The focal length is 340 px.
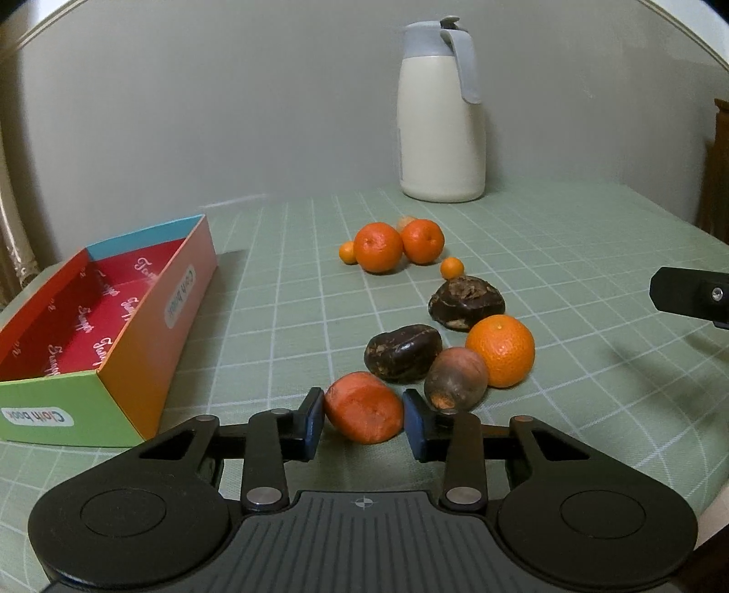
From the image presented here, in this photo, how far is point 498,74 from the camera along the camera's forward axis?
466 mm

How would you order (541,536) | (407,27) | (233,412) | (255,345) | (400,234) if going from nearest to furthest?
(541,536), (233,412), (255,345), (400,234), (407,27)

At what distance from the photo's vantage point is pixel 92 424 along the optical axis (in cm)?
13.7

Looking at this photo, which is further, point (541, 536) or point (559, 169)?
point (559, 169)

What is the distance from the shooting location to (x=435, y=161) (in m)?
0.43

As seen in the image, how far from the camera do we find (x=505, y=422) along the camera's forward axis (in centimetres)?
15.9

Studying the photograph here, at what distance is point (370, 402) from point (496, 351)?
70 mm

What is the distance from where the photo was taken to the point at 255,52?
411mm

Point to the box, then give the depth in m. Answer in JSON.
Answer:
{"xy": [151, 347], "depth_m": 0.178}

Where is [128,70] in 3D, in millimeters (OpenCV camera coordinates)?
(-414, -430, 372)

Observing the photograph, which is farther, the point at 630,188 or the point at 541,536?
the point at 630,188

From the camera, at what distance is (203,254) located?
30.1 centimetres

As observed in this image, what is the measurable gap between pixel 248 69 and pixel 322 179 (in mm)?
240

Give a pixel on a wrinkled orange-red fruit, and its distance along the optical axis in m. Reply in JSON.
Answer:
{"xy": [363, 413], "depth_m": 0.146}

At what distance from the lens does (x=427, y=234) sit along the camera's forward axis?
29.2 centimetres

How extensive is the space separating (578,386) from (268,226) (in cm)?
40.2

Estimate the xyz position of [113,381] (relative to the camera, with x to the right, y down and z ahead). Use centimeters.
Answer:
(-12.2, 3.2, 13.2)

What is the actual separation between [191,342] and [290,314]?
8.2 centimetres

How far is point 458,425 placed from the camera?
9.4 centimetres
